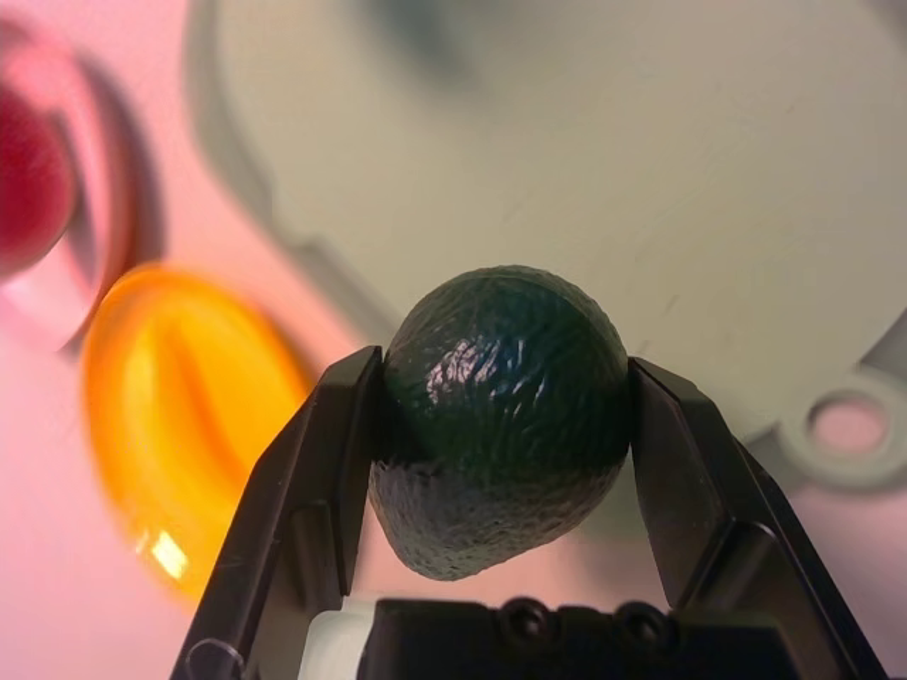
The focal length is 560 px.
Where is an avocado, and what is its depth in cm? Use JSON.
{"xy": [505, 432], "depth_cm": 10.2}
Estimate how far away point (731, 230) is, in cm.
17.2
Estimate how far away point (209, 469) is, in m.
0.309
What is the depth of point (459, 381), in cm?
10.4
